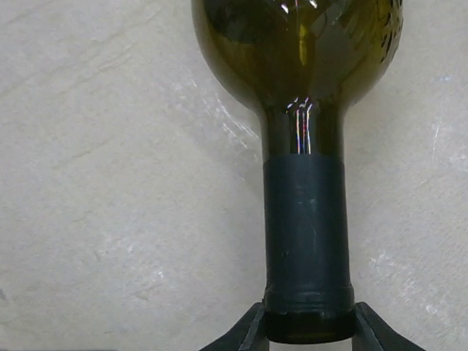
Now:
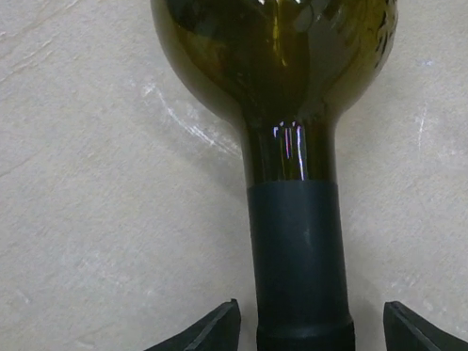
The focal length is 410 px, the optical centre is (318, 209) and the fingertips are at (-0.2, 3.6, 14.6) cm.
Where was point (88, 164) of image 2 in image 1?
[153, 149]
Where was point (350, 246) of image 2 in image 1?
[367, 231]
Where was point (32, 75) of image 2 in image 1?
[114, 74]
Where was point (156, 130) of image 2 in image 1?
[211, 124]
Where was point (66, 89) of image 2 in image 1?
[140, 87]
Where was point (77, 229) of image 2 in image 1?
[141, 202]
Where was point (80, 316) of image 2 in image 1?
[137, 275]
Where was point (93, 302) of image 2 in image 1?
[149, 264]
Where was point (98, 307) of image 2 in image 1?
[152, 268]
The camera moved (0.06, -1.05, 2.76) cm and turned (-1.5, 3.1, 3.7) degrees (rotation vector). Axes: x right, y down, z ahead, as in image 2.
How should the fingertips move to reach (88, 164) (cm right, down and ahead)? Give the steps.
Match in image 1: (153, 149)
Lens distortion: small
Corrected for the turn = (153, 149) rotated by (1.5, -3.1, -3.7) degrees = (122, 148)
Shift in x = 122 - 88 = 34 px
Pixels from centre = 122 - 318 = -196 px
Depth = (focal length × move right - pixels from centre × move ahead) / shift = (410 × 0.06 - (-196) × 2.76) / 34 = (24.6 - (-540.96)) / 34 = 565.56 / 34 = 16.6 cm
Right of the camera = (x - centre x) × depth / focal length = (88 - 318) × 16.6 / 410 = -9.3 cm
Down from the camera = (y - centre y) × depth / focal length = (164 - 209) × 16.6 / 410 = -1.8 cm
Offset = (right, down, depth) - fingertips = (-9.3, -1.8, 16.6) - (-0.2, 3.6, 14.6) = (-9.1, -5.4, 2.0) cm
Between the fingers? no
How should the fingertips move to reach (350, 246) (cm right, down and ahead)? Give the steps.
Match in image 1: (367, 231)
Lens distortion: small
Corrected for the turn = (367, 231) rotated by (1.5, -3.1, -3.7) degrees = (346, 218)
Shift in y = 218 - 246 = -28 px
Pixels from centre = 218 - 209 = 9 px
Depth = (focal length × move down - pixels from centre × move ahead) / shift = (410 × (-1.05) - 9 × 2.76) / (-28) = (-430.5 - 24.84) / (-28) = -455.34 / (-28) = 16.3 cm
Right of the camera = (x - centre x) × depth / focal length = (350 - 318) × 16.3 / 410 = 1.3 cm
Down from the camera = (y - centre y) × depth / focal length = (246 - 209) × 16.3 / 410 = 1.5 cm
Offset = (right, down, depth) - fingertips = (1.3, 1.5, 16.3) - (-0.2, 3.6, 14.6) = (1.5, -2.1, 1.7) cm
Between the fingers? no
